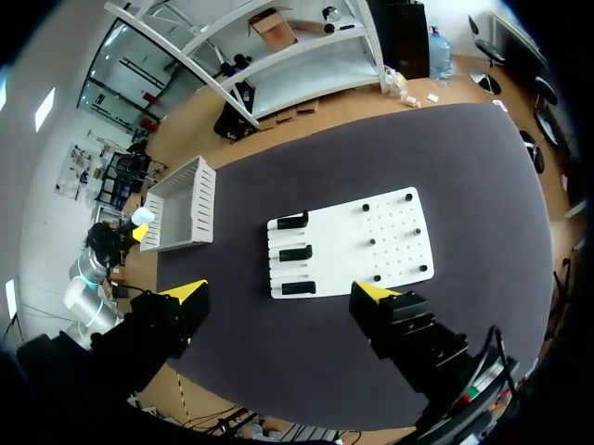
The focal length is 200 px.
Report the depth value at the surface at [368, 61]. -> Approx. 111.8 centimetres.
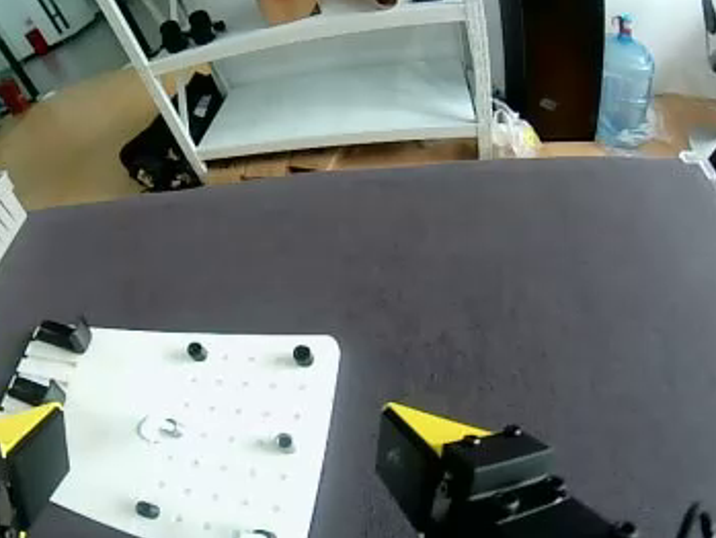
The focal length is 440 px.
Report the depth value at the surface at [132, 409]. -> Approx. 27.5 centimetres.
